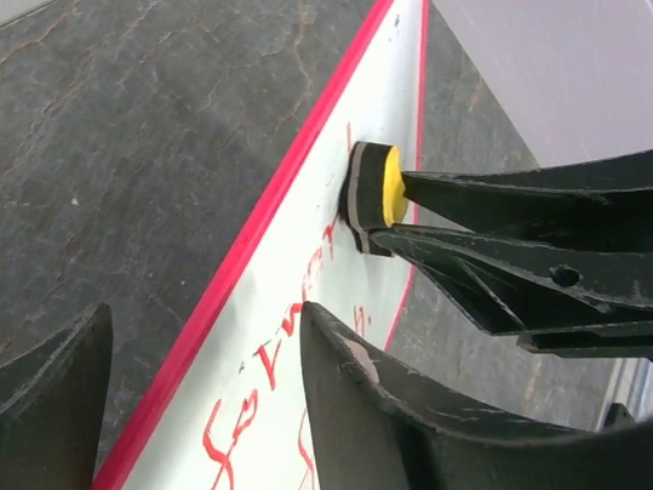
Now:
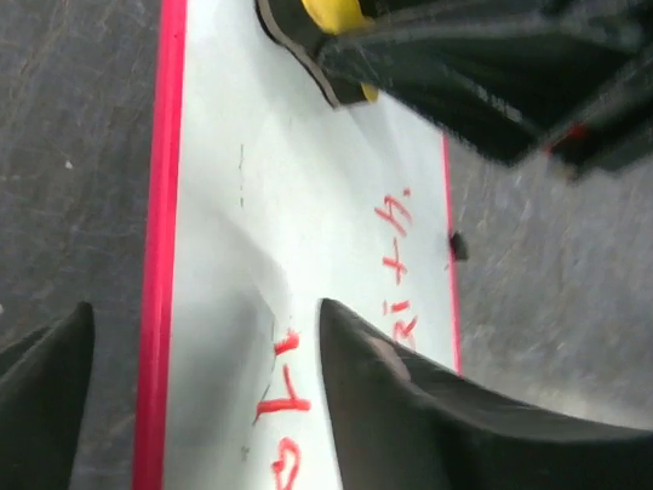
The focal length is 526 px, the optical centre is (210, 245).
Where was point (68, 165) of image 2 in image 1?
[74, 202]
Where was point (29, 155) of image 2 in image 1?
[41, 187]
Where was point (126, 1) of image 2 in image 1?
[143, 69]
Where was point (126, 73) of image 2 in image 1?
[135, 130]
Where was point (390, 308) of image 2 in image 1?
hidden
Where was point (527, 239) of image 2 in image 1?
[436, 328]
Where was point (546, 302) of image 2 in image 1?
[447, 383]
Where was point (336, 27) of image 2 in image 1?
moved
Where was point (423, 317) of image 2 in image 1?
hidden
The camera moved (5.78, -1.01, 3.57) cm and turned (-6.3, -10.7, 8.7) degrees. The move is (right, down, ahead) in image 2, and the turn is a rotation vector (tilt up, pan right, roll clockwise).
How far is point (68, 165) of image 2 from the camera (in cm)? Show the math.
Same point in image 1: (74, 202)
Lens distortion: small
Without the rotation = (74, 202) rotated by (6.3, 10.7, -8.7) degrees = (165, 159)
Parallax in x = 165 - 68 = 97 px
Pixels from centre = 165 - 210 = -45 px
Depth = (focal length * move right - pixels from centre * move ahead) / parallax = (526 * 5.78 - (-45) * 3.57) / 97 = (3040.28 - (-160.65)) / 97 = 3200.93 / 97 = 33.0 cm
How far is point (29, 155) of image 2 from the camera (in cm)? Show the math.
Same point in image 1: (41, 187)
Lens distortion: small
Without the rotation = (41, 187) rotated by (6.3, 10.7, -8.7) degrees = (132, 150)
Parallax in x = 132 - 29 = 103 px
Pixels from centre = 132 - 210 = -78 px
Depth = (focal length * move right - pixels from centre * move ahead) / parallax = (526 * 5.78 - (-78) * 3.57) / 103 = (3040.28 - (-278.46)) / 103 = 3318.74 / 103 = 32.2 cm
